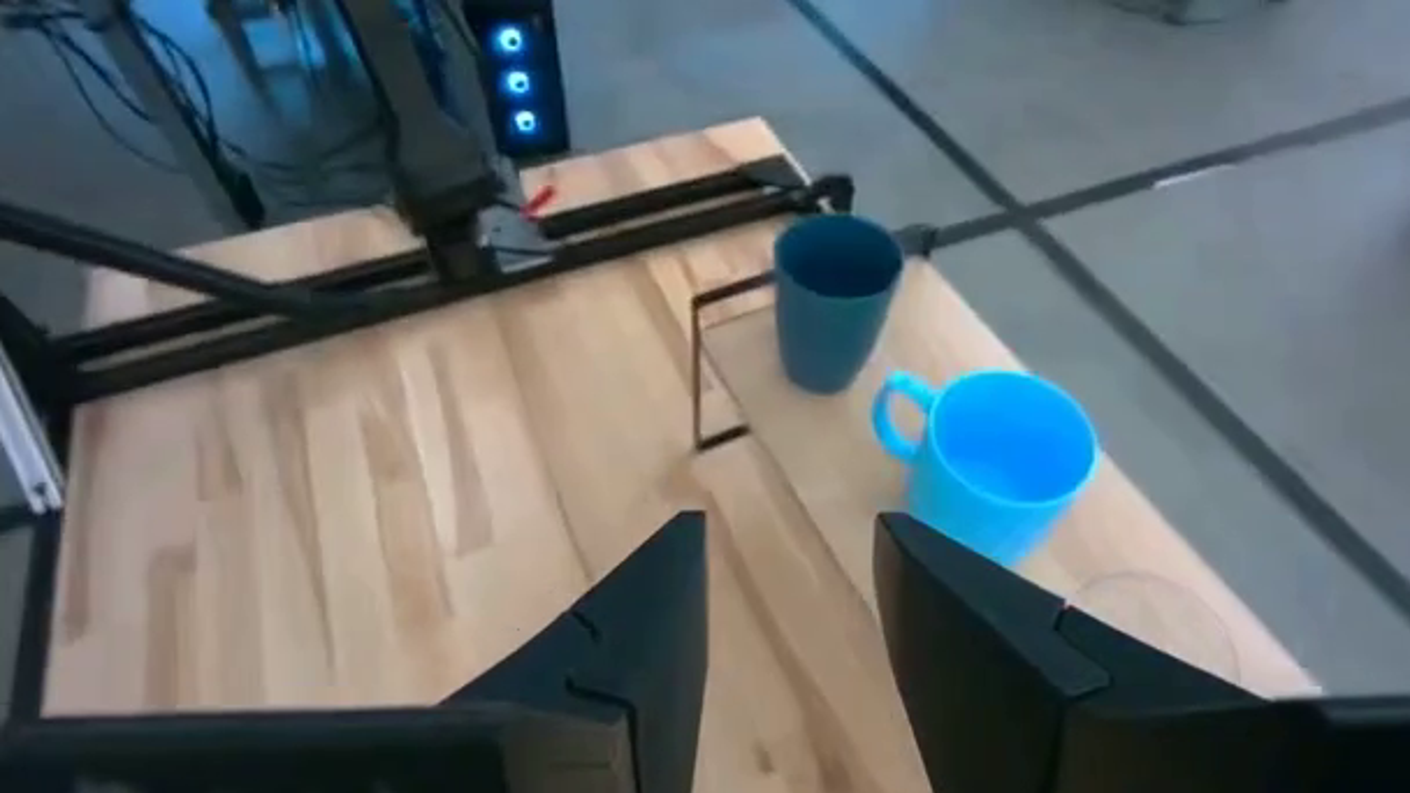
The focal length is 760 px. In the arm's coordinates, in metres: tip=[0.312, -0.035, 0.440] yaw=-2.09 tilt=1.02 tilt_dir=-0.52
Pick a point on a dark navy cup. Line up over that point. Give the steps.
Dark navy cup: pixel (838, 256)
Spot straight below the gripper: below the image
Offset right in the image ≈ 0.054 m
Offset up in the image ≈ 0.333 m
Image right, in the arm's axes = (cos(yaw), sin(yaw)) = (cos(-2.09), sin(-2.09)) = (-0.496, -0.868)
Image up, in the arm's axes = (-sin(yaw), cos(yaw)) = (0.868, -0.496)
Move = offset right × image right + offset up × image up = 0.054 × (-0.496, -0.868) + 0.333 × (0.868, -0.496) = (0.262, -0.212) m
New position = tip + move = (0.312, -0.035) + (0.262, -0.212) = (0.574, -0.247) m
Distance to move = √(0.262² + (-0.212)²) = 0.337 m
Lined up already (within 0.02 m)? 0.337 ≥ 0.02, so no
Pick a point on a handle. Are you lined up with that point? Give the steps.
Handle: pixel (905, 383)
Spot straight below the gripper: below the image
Offset right in the image ≈ 0.083 m
Offset up in the image ≈ 0.220 m
Image right, in the arm's axes = (cos(yaw), sin(yaw)) = (cos(-2.09), sin(-2.09)) = (-0.496, -0.868)
Image up, in the arm's axes = (-sin(yaw), cos(yaw)) = (0.868, -0.496)
Move = offset right × image right + offset up × image up = 0.083 × (-0.496, -0.868) + 0.220 × (0.868, -0.496) = (0.150, -0.181) m
New position = tip + move = (0.312, -0.035) + (0.150, -0.181) = (0.462, -0.216) m
Distance to move = √(0.150² + (-0.181)²) = 0.235 m
Lined up (within 0.02 m)? 0.235 ≥ 0.02, so no
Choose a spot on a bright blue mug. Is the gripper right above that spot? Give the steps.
Bright blue mug: pixel (1003, 460)
Spot straight below the gripper: below the image
Offset right in the image ≈ 0.142 m
Offset up in the image ≈ 0.194 m
Image right, in the arm's axes = (cos(yaw), sin(yaw)) = (cos(-2.09), sin(-2.09)) = (-0.496, -0.868)
Image up, in the arm's axes = (-sin(yaw), cos(yaw)) = (0.868, -0.496)
Move = offset right × image right + offset up × image up = 0.142 × (-0.496, -0.868) + 0.194 × (0.868, -0.496) = (0.098, -0.219) m
New position = tip + move = (0.312, -0.035) + (0.098, -0.219) = (0.410, -0.254) m
Distance to move = √(0.098² + (-0.219)²) = 0.240 m
Lined up (within 0.02 m)? 0.240 ≥ 0.02, so no
